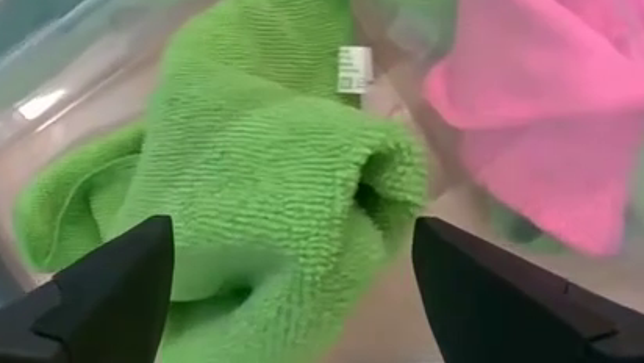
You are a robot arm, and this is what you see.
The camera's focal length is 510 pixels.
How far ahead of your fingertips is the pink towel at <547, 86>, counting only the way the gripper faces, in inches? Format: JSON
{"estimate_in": 3.3}
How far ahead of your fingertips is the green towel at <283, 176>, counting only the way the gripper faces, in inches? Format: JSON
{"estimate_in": 1.5}
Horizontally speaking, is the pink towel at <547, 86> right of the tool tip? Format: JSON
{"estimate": true}
